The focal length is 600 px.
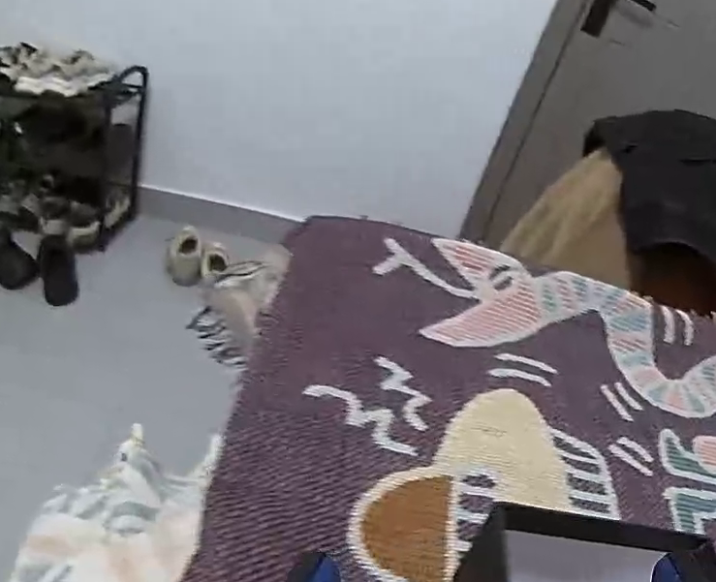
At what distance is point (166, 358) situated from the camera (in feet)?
4.49

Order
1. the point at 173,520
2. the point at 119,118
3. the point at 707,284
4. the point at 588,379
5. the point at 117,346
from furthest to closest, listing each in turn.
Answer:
the point at 119,118 > the point at 117,346 > the point at 707,284 > the point at 173,520 > the point at 588,379

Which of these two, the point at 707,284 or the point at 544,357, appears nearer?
the point at 544,357

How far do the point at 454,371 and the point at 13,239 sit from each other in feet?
5.39

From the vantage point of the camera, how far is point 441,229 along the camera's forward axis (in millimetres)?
1793

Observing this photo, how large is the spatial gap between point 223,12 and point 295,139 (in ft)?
1.44

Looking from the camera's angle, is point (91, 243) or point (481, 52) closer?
point (481, 52)

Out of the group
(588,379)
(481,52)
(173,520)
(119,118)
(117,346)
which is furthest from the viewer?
(119,118)

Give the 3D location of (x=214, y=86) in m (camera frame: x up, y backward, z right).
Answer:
(0.588, -1.610, -0.426)

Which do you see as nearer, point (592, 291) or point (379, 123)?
point (592, 291)

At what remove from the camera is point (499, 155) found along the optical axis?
5.339ft

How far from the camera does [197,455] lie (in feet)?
3.85

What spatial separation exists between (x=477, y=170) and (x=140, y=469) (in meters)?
1.39

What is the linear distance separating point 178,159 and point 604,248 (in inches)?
57.01

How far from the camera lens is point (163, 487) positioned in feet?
1.54

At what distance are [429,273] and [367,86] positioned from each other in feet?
4.21

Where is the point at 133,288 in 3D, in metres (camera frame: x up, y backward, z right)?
(0.029, -1.546, -0.613)

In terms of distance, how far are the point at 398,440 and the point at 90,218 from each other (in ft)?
5.06

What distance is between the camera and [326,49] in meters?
1.53

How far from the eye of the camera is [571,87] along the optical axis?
1490 mm

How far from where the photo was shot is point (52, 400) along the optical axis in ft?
3.90

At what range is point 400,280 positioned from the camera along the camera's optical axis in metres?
0.41

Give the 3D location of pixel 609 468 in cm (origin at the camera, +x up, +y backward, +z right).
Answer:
(-10.1, -31.2, 14.5)
